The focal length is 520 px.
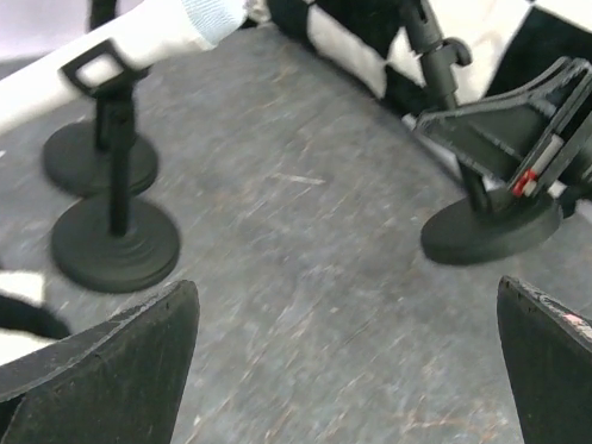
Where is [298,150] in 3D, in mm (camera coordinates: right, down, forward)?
(5, -92, 669)

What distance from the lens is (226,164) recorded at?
616 mm

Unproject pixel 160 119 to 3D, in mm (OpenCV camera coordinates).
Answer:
(-161, -123, 641)

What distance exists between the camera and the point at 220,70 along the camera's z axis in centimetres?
74.5

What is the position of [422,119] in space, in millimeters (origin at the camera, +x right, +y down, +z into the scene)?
(94, -76, 375)

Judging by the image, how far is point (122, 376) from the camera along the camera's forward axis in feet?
0.338

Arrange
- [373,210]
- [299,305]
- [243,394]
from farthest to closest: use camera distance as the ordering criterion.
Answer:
[373,210] → [299,305] → [243,394]

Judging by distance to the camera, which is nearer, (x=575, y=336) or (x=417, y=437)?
(x=575, y=336)

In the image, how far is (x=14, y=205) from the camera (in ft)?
1.656

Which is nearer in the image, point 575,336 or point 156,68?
point 575,336

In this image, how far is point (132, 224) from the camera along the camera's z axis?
498 mm

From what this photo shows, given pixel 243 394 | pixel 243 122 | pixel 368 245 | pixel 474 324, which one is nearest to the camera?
pixel 243 394

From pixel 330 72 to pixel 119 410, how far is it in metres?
0.784

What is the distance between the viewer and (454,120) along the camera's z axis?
367 millimetres

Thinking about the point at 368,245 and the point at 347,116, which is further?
the point at 347,116

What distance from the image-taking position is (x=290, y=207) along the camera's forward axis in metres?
0.595

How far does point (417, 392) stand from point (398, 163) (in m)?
0.339

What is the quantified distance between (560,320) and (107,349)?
90 mm

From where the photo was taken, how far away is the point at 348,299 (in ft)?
1.722

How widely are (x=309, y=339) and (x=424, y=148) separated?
390 mm

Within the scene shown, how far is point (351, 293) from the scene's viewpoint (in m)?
0.532

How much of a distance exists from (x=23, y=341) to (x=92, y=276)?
0.271ft

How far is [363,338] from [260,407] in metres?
0.125
